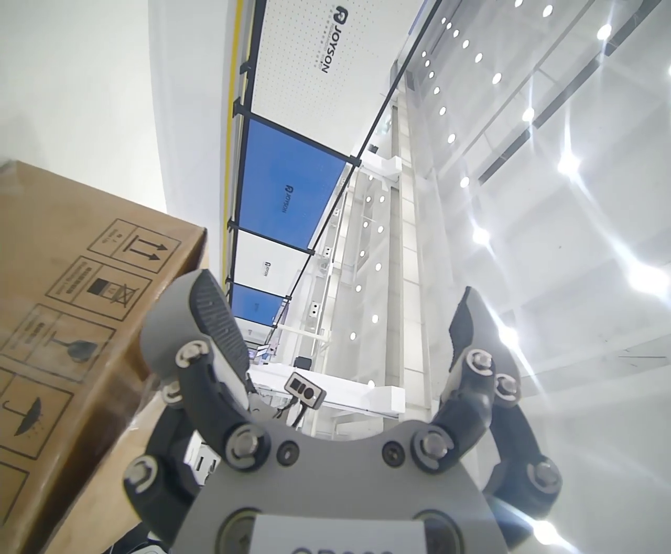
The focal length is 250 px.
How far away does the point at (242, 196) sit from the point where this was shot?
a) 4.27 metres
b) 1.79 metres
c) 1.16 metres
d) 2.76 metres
d
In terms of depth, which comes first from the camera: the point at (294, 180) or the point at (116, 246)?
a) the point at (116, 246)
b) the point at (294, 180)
a
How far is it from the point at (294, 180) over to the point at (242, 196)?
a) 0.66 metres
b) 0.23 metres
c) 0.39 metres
a
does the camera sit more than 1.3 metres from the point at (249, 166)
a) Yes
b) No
a
